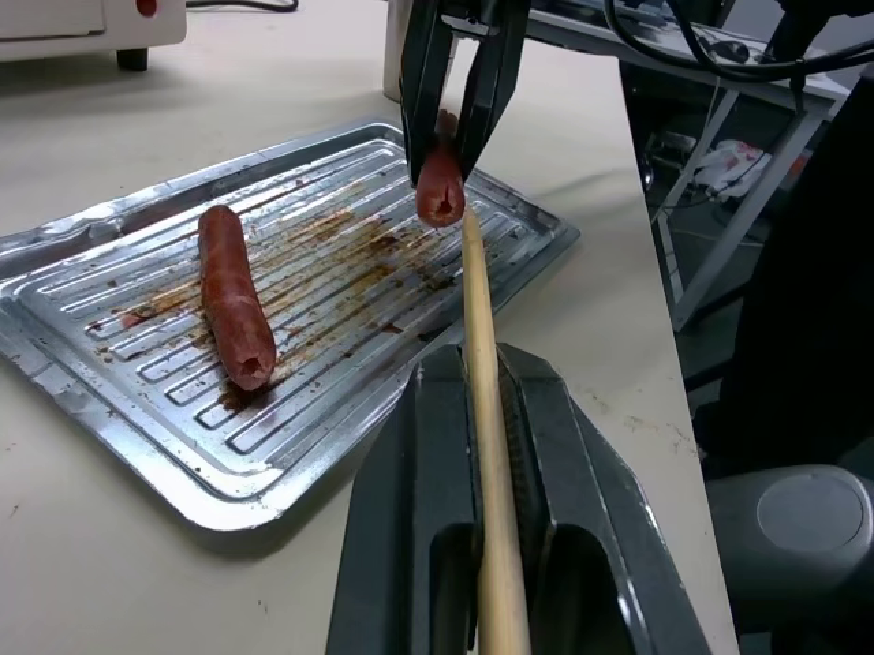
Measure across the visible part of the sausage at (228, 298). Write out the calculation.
Real size ~ 1.7 cm
Edges: (203, 306), (254, 292)
Apparent size = sqrt((254 - 203)**2 + (306 - 292)**2) = 53 px
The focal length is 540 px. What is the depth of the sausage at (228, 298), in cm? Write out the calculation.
Depth = focal length * real size / apparent size = 540 * 1.7 / 53 = 17.3 cm
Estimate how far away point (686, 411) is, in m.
0.206
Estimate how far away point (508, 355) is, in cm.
9.1
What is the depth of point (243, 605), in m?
0.124
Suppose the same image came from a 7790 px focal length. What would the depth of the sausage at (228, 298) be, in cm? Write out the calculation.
Depth = focal length * real size / apparent size = 7790 * 1.7 / 53 = 249.9 cm
